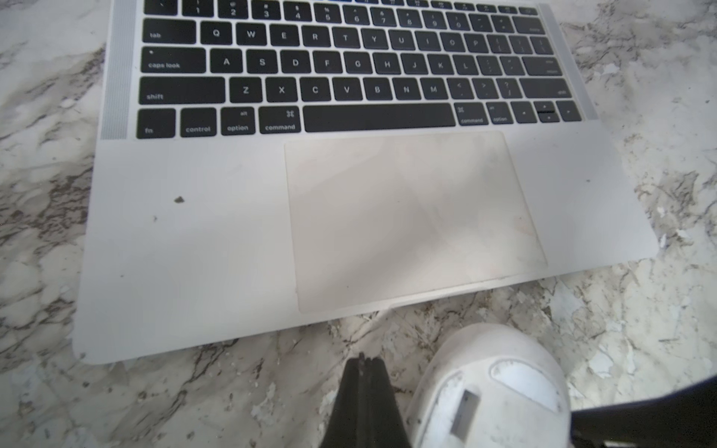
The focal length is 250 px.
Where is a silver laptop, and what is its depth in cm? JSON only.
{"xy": [347, 157], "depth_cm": 14.2}
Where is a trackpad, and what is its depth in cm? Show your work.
Location: (412, 217)
Opposite edges: (291, 227), (526, 204)
Size in the image = sqrt((526 - 291)^2 + (227 - 204)^2) = 236 px
True size ≈ 13.9 cm
Distance = focal length * true size / size in the image = 250 * 13.9 / 236 = 14.7 cm
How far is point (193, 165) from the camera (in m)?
0.126
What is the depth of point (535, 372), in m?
0.096
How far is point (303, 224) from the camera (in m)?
0.127
